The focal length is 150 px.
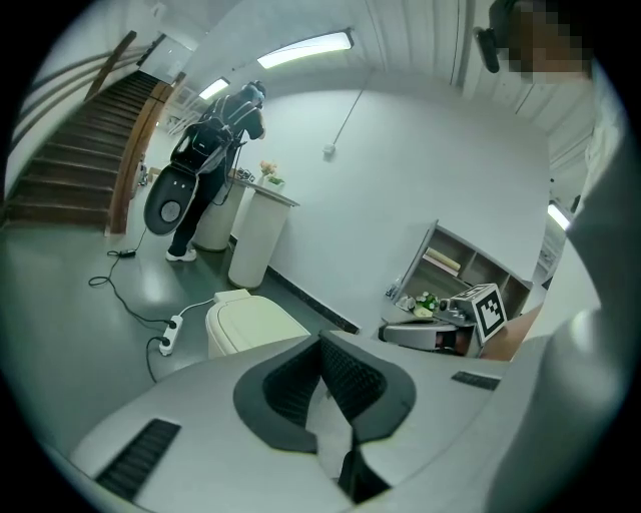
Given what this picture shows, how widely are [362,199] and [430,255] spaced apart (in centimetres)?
66.9

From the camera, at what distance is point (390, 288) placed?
1041 mm

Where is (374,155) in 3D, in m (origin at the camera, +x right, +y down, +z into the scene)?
(0.448, -0.854, 1.110)

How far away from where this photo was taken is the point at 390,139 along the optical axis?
1047 millimetres

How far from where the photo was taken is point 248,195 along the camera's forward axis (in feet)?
5.569

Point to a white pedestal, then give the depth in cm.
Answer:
(255,235), 103.9 cm

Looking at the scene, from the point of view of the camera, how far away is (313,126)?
1343 mm

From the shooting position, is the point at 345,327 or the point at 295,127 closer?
the point at 345,327

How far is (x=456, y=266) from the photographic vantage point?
760mm

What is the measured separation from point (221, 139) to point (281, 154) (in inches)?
35.01

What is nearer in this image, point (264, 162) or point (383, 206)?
point (383, 206)

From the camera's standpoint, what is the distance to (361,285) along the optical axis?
117.7 centimetres

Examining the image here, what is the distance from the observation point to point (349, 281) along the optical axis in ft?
4.000

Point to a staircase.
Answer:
[70, 151]

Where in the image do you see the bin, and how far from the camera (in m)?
(251, 324), 0.336 m

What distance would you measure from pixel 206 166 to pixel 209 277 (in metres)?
0.816

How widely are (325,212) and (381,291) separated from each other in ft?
2.653

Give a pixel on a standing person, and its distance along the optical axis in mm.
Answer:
(205, 171), 786 mm

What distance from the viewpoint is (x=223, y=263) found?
1.321 meters

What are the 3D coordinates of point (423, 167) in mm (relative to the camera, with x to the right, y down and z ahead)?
(802, -695, 958)

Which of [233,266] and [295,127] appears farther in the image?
[295,127]
